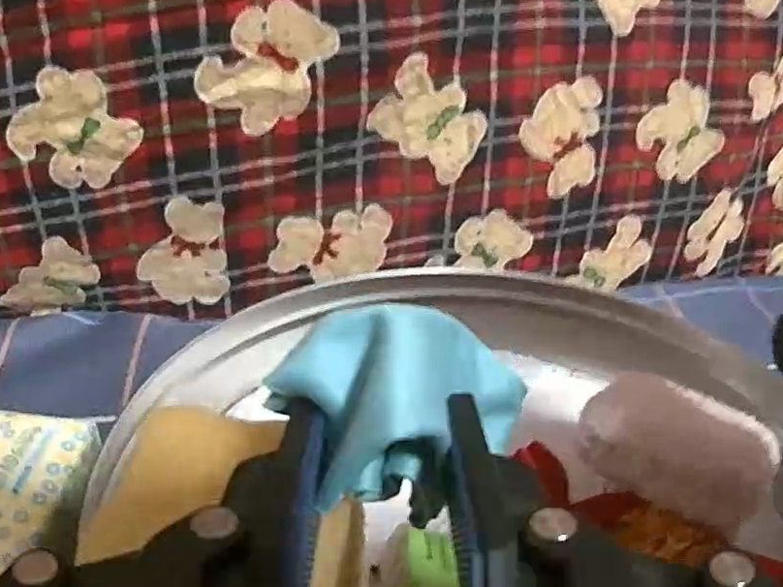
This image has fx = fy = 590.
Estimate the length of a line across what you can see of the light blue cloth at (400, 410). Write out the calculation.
Physical size ≈ 3.6 cm
Opposite edges: (362, 307), (423, 471)
Apparent size = √((423 − 362)² + (471 − 307)²) = 175 px
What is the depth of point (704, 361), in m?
0.245
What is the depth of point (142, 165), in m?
0.306
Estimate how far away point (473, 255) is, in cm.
39.4
